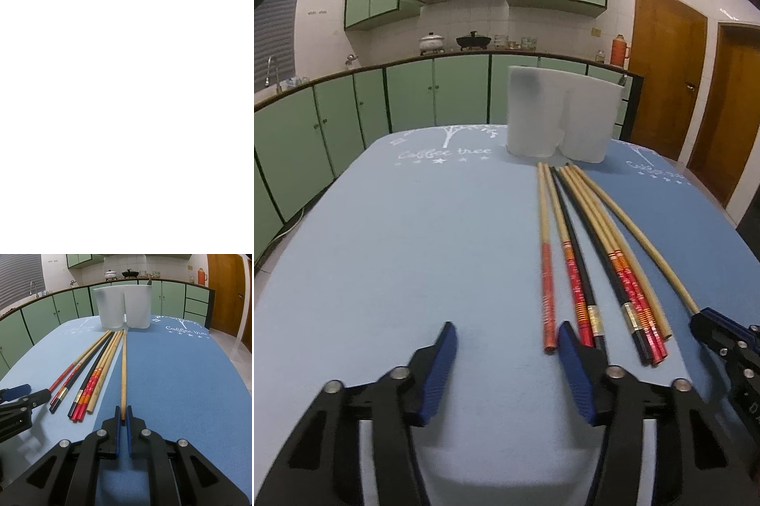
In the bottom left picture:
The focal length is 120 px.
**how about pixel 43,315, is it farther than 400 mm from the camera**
yes

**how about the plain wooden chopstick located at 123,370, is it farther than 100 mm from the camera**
yes

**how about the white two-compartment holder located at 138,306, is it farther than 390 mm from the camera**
no

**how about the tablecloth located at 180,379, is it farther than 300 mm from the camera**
no

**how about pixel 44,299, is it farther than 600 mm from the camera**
yes

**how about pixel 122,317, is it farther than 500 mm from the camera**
no

